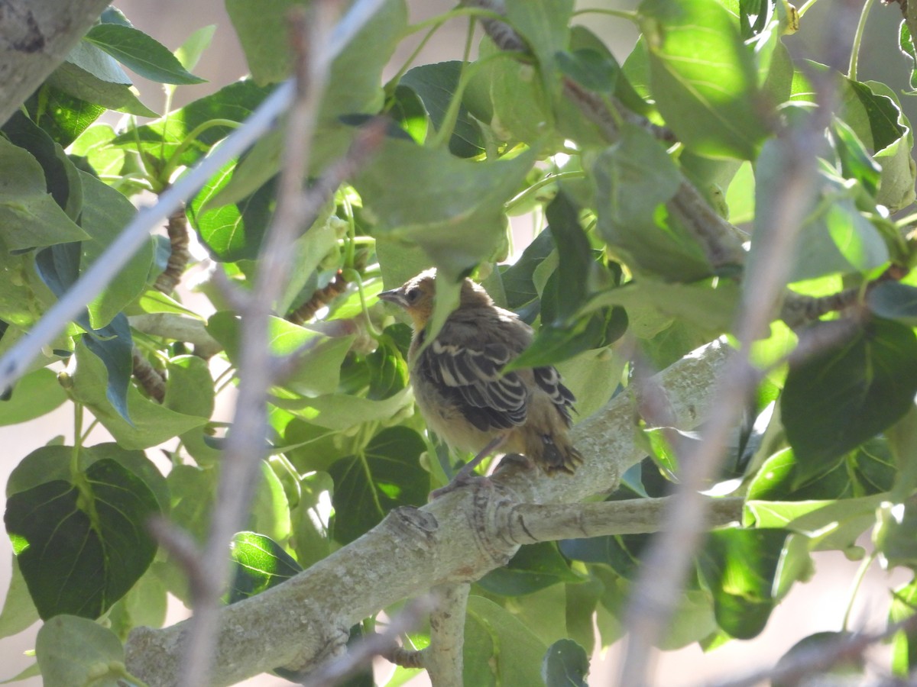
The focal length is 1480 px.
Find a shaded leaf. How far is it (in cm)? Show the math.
Position in the image: (82, 540)
Edge pixels: (34, 600), (133, 473)
Size in the image = sqrt((133 - 34)^2 + (600 - 473)^2) = 161 px
Real size ≈ 7.2 cm
Distance = focal length * real size / size in the image = 1480 * 7.2 / 161 = 66.2 cm
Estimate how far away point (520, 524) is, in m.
0.632
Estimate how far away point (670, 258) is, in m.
0.453
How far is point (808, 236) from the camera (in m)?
0.437
